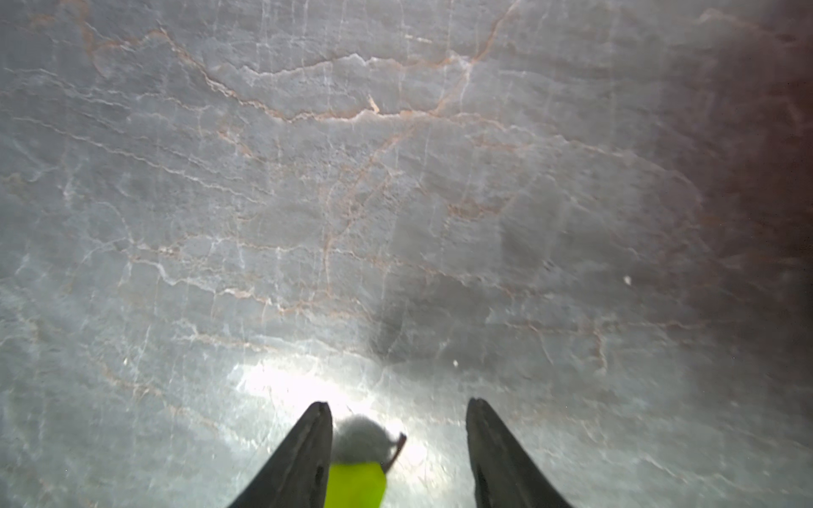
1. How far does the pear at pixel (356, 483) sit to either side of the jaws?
left by 1.6 centimeters
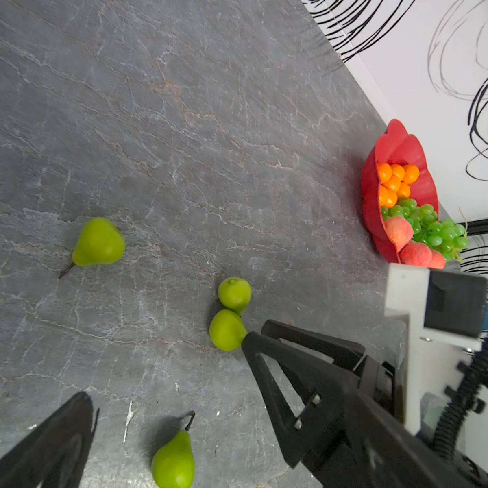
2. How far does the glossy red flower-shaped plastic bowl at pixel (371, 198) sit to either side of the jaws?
right by 22.3 centimeters
